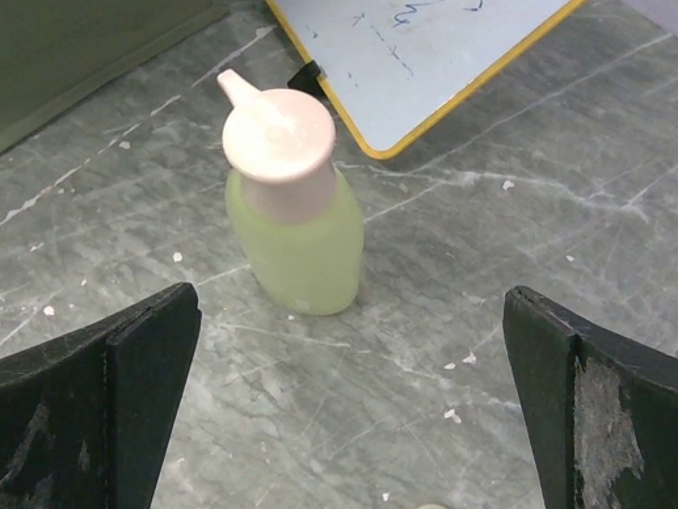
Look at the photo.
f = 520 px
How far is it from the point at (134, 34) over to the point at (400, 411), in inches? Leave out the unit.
14.9

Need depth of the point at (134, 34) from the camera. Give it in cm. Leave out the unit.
44.5

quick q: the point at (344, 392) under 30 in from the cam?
Yes.

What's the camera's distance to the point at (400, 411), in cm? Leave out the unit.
35.4

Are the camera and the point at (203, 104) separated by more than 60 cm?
No.

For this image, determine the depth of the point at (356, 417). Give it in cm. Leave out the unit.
35.3

